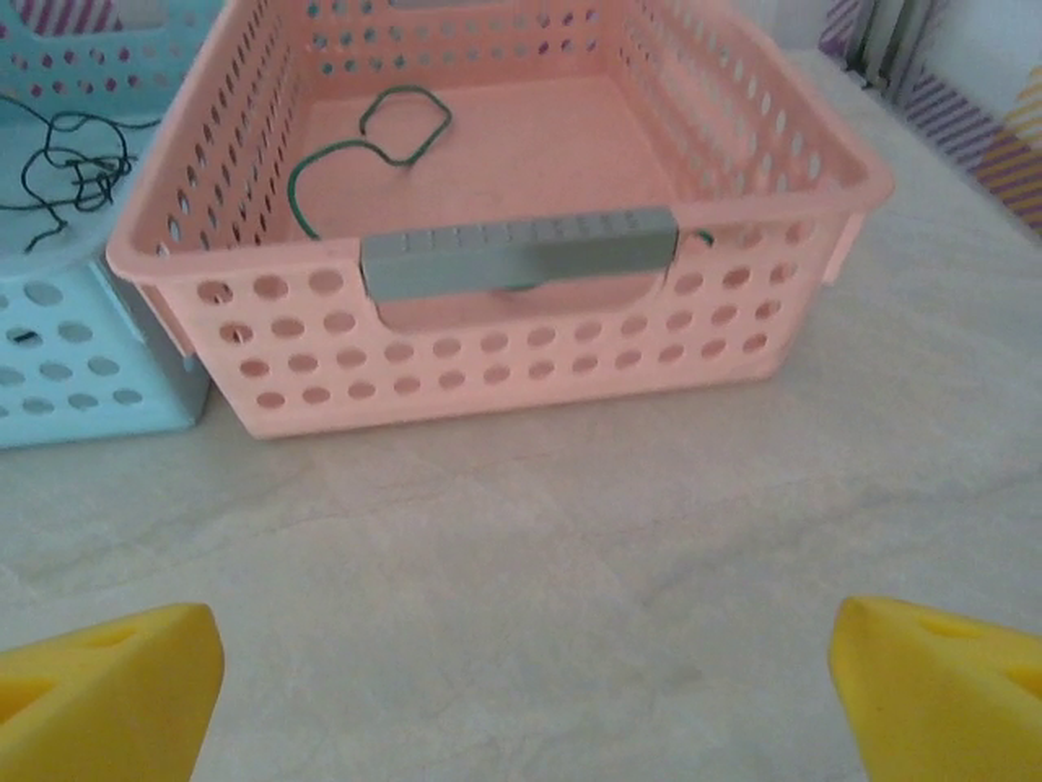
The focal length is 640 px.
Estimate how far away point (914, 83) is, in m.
0.44
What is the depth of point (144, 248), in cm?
17.0
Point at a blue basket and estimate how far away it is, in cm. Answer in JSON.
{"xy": [65, 367], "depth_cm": 19.8}
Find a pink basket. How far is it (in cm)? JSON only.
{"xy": [521, 351], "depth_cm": 20.0}
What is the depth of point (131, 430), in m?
0.22
